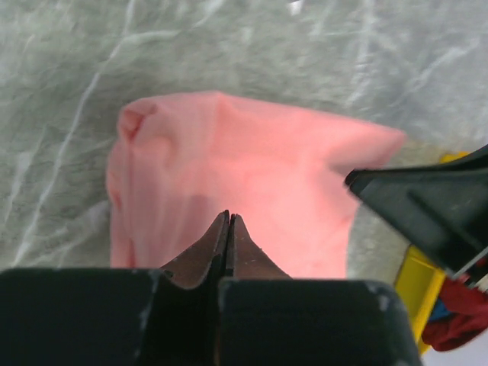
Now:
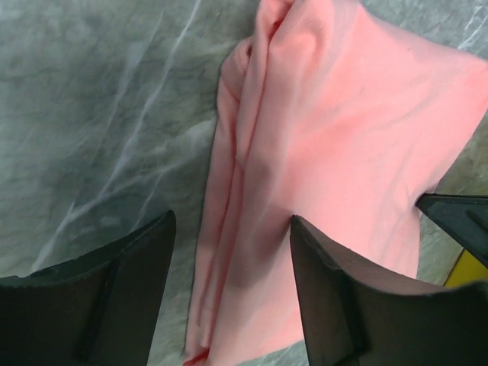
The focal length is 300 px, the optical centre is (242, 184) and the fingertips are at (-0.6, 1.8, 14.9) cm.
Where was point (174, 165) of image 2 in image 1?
[77, 241]
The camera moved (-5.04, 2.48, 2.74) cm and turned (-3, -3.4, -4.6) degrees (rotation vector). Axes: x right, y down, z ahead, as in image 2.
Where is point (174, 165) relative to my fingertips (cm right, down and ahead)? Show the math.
Match in image 1: (77, 241)
Lens distortion: small
Corrected for the turn = (77, 241) rotated by (3, 3.4, 4.6) degrees = (97, 211)
Disparity in x = 97 - 174 = -77 px
Pixels from centre = 97 - 242 = -145 px
Depth = (focal length · move right - pixels from centre · move ahead) / disparity = (300 · (-5.04) - (-145) · 2.74) / (-77) = (-1512 - (-397.3)) / (-77) = -1114.7 / (-77) = 14.5 cm
Right of the camera = (x - centre x) · depth / focal length = (174 - 242) · 14.5 / 300 = -3.3 cm
Down from the camera = (y - centre y) · depth / focal length = (165 - 184) · 14.5 / 300 = -0.9 cm
From the fingertips = (right, down, depth) - fingertips = (-3.3, -0.9, 14.5) - (-0.6, 1.8, 14.9) = (-2.7, -2.7, -0.4) cm
Is that point where the fingertips would close? no
